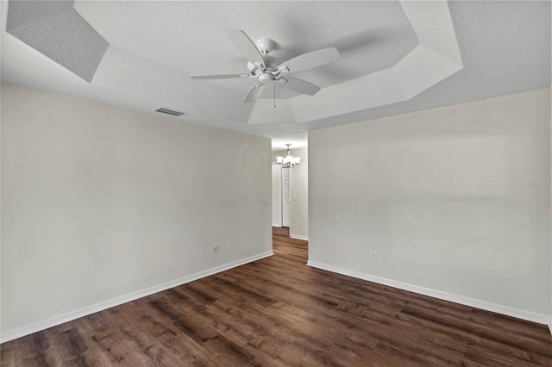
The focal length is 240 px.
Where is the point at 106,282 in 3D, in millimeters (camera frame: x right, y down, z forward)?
(-2069, 1206, 2924)

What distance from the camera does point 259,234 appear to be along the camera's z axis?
4.87 meters

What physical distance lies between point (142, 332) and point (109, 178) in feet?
5.96

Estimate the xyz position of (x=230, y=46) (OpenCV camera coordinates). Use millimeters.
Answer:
(-400, -1215, 2115)

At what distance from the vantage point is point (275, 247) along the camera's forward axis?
570 centimetres

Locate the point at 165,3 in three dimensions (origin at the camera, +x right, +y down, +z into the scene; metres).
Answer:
(-0.75, -1.22, 1.62)

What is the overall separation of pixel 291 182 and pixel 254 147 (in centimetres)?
241

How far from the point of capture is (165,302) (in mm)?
3049

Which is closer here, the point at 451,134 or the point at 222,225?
the point at 451,134

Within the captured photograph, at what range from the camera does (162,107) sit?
10.0 ft

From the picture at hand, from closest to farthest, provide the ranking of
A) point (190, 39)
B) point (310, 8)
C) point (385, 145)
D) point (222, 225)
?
point (310, 8), point (190, 39), point (385, 145), point (222, 225)

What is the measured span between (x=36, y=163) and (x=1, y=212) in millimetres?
546

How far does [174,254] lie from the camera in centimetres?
360

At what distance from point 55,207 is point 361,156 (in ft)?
13.2

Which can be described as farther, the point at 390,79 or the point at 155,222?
the point at 155,222

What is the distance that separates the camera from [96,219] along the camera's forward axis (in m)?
2.87

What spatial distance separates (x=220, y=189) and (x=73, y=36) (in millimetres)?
2734

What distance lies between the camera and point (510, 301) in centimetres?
267

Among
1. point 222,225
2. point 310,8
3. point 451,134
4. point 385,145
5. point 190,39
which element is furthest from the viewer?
point 222,225

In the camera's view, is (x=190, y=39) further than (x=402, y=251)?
No

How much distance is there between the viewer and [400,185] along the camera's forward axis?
11.3ft

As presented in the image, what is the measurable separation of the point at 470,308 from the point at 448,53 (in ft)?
9.26

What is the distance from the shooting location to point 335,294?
10.7 feet
